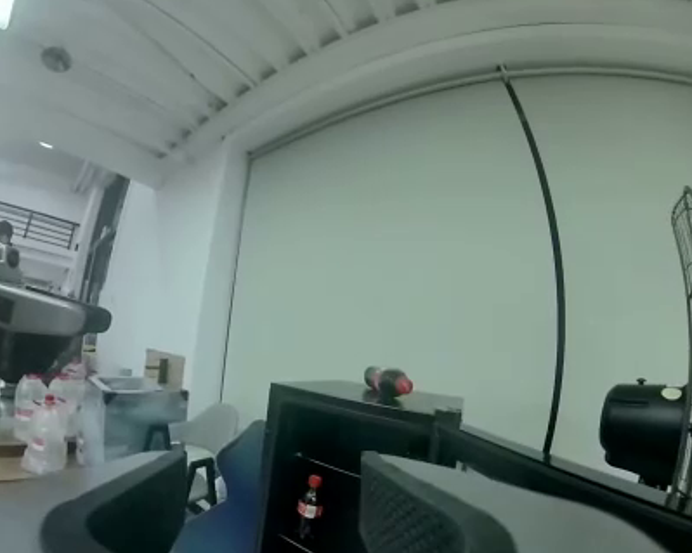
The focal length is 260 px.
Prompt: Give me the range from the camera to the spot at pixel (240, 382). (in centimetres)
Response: I'd estimate 141.4 cm.

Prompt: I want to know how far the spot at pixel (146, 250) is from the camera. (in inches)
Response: About 78.6 in from the camera.

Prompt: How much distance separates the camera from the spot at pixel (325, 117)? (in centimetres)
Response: It's 162.8 cm away.

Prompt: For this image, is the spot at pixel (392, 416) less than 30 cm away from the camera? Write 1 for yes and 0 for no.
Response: 0

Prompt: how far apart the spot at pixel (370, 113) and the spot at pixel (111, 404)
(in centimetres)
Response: Somewhere around 212.2 cm.

